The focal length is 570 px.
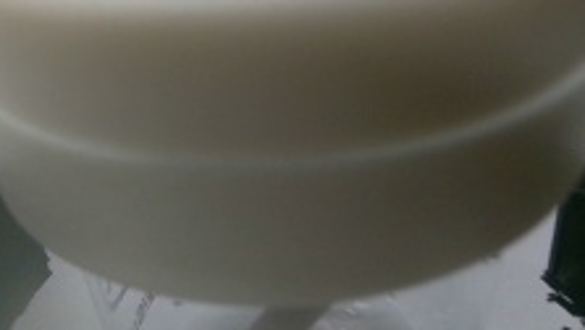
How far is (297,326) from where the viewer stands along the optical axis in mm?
162

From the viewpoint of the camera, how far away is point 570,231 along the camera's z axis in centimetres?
9.0

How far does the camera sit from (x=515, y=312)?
170mm

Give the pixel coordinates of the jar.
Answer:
[279, 90]

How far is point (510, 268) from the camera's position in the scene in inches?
7.19

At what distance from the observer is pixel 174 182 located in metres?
0.060

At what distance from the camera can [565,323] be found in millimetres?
166

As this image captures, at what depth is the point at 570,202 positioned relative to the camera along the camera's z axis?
89mm

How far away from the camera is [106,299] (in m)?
0.172
